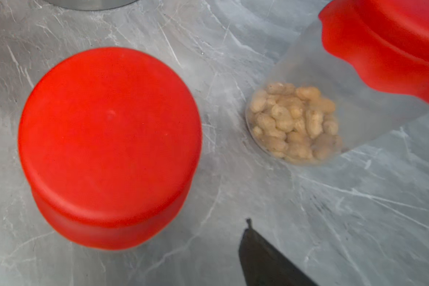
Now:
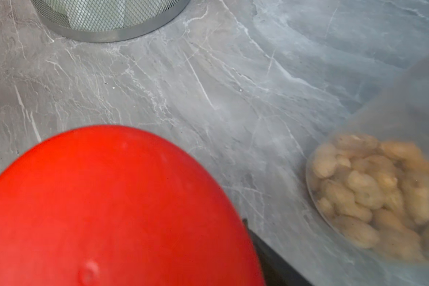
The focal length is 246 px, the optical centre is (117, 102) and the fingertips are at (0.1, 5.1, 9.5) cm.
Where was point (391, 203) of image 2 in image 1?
[298, 127]
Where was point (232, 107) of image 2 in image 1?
[195, 66]
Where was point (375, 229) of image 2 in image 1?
[286, 143]
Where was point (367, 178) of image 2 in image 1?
[283, 108]
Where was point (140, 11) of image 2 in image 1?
out of view
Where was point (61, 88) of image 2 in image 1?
[51, 49]
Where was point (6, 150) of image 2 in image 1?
[4, 99]
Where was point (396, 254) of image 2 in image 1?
[296, 155]
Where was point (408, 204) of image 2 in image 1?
[308, 126]
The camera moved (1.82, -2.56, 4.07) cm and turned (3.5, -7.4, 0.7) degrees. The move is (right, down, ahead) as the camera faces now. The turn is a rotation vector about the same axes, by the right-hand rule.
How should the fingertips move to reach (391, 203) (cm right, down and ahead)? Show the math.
Match in image 1: (298, 127)
Lens distortion: small
Corrected for the turn = (298, 127) rotated by (-3.5, 7.4, -0.7) degrees = (355, 143)
Parallax in y = 143 - 203 = -60 px
Pixels from centre = 143 - 102 = 41 px
Depth = (focal length * move down - pixels from centre * move ahead) / parallax = (246 * (-2.56) - 41 * 4.07) / (-60) = (-629.76 - 166.87) / (-60) = -796.63 / (-60) = 13.3 cm
Right of the camera ≈ 14.9 cm
Down from the camera ≈ 5.1 cm
From the fingertips = (right, down, depth) - fingertips = (14.9, 5.1, 13.3) - (0.1, 5.1, 9.5) = (14.8, 0.0, 3.8) cm
Between the fingers? no
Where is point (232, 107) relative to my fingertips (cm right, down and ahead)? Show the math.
Match in image 1: (195, 66)
Lens distortion: small, but non-square pixels can throw off triangulation
Estimated depth ≈ 21.2 cm
Right of the camera = (x - centre x) * depth / focal length = (232 - 117) * 21.2 / 246 = 9.9 cm
Down from the camera = (y - centre y) * depth / focal length = (107 - 102) * 21.2 / 246 = 0.4 cm
From the fingertips = (right, down, depth) - fingertips = (9.9, 0.4, 21.2) - (0.1, 5.1, 9.5) = (9.8, -4.7, 11.7) cm
Between the fingers? no
